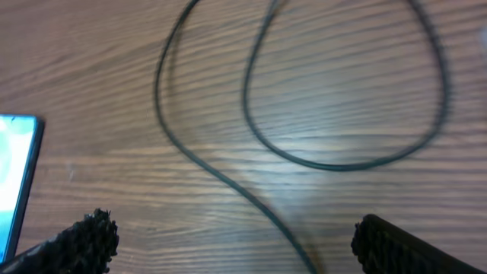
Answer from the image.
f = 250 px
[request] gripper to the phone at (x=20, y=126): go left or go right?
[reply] I'd say left.
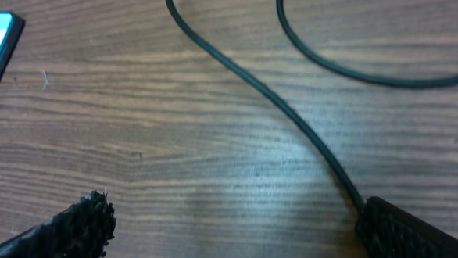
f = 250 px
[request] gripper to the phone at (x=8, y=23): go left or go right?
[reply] I'd say left.
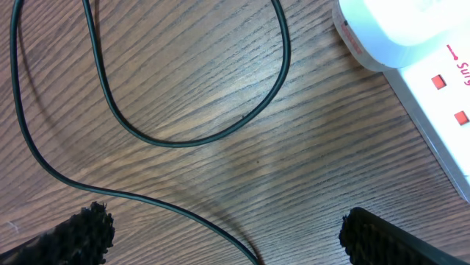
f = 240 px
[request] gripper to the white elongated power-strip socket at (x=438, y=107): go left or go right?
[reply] I'd say right.
